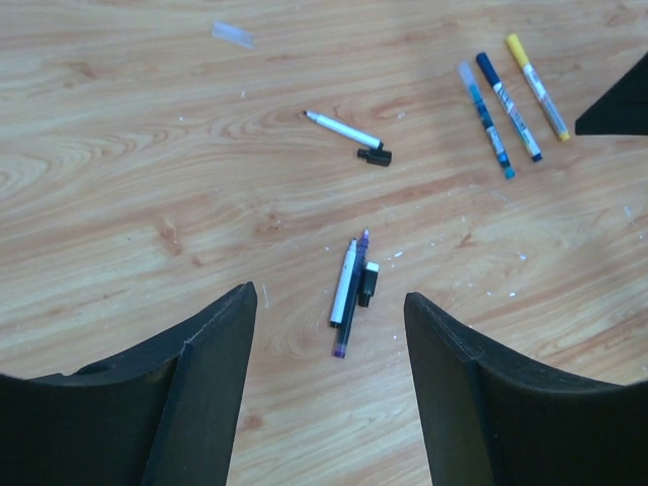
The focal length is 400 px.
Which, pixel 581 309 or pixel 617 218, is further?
pixel 617 218

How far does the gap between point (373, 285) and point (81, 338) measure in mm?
245

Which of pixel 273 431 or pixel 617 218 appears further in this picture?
pixel 617 218

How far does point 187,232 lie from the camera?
348 mm

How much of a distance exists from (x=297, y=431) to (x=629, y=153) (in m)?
0.496

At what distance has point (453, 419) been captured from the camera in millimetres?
85

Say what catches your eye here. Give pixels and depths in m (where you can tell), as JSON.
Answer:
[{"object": "loose black cap", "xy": [374, 156], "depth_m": 0.390}, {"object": "small clear scrap", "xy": [231, 33]}, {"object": "white pen", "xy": [344, 282], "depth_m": 0.358}, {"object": "purple pen", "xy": [351, 302], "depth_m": 0.355}]

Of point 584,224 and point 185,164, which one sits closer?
point 185,164

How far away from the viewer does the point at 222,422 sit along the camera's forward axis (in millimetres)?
106

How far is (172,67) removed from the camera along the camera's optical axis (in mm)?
381

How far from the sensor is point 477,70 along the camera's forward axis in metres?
0.456

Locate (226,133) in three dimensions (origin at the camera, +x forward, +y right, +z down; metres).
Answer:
(0.377, -0.099, -0.108)

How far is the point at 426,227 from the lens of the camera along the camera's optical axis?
1.299 feet

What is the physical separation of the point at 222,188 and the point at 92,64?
0.171 m

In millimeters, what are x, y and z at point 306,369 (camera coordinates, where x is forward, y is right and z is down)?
(341, -21, 106)

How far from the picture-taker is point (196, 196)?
0.357 m

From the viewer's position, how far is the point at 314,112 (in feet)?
1.310

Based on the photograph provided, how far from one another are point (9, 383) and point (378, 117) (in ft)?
1.348
